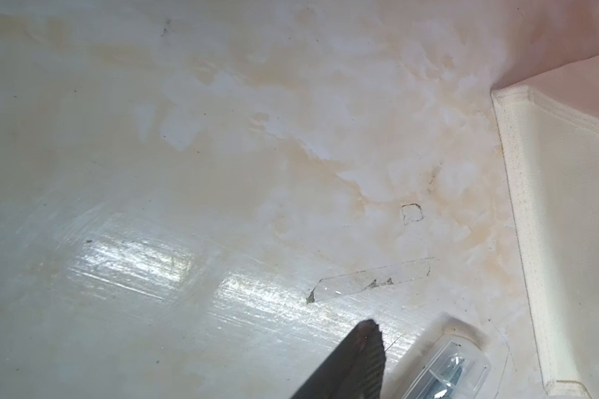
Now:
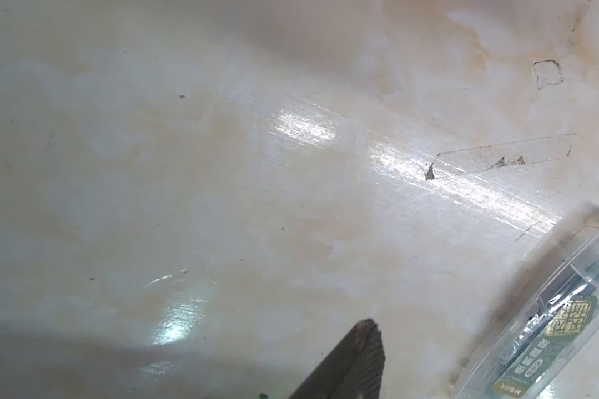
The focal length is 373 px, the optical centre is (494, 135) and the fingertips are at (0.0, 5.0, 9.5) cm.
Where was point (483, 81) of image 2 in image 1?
[362, 220]
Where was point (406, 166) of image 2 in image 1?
[290, 292]
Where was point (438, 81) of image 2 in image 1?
[326, 222]
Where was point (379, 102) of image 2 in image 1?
[274, 239]
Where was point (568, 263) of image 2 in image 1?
[427, 369]
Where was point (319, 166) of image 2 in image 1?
[208, 297]
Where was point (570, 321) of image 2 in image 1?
out of view
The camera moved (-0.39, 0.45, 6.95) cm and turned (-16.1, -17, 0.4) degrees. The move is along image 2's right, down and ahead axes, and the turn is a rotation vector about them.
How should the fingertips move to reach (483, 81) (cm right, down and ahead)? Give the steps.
Same point in image 1: (362, 220)
Lens distortion: small, but non-square pixels can throw off triangulation
Estimated depth ≈ 15.5 cm
Right of the camera ≈ -0.5 cm
Down from the camera ≈ -2.1 cm
Offset = (right, down, depth) − fingertips = (-0.5, -2.1, 15.5) − (0.0, 5.0, 9.5) = (-0.5, -7.1, 6.0) cm
Would the fingertips close on that exact spot? no
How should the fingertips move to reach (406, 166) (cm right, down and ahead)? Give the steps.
Same point in image 1: (290, 292)
Lens distortion: small
With the camera's turn undone = (290, 292) rotated by (16.1, 17, -0.4) degrees = (426, 170)
Disparity in x = 426 − 406 = 20 px
Pixels from centre = 426 − 494 = -68 px
Depth = (focal length × move right − pixels from centre × move ahead) ÷ disparity = (373 × (-0.39) − (-68) × 6.95) ÷ 20 = (-145.47 − (-472.6)) ÷ 20 = 327.13 ÷ 20 = 16.4 cm
Right of the camera = (x − centre x) × depth ÷ focal length = (406 − 494) × 16.4 ÷ 373 = -3.9 cm
Down from the camera = (y − centre y) × depth ÷ focal length = (166 − 135) × 16.4 ÷ 373 = 1.4 cm
Offset = (right, down, depth) − fingertips = (-3.9, 1.4, 16.4) − (0.0, 5.0, 9.5) = (-3.9, -3.6, 6.9) cm
Would the fingertips close on that exact spot? no
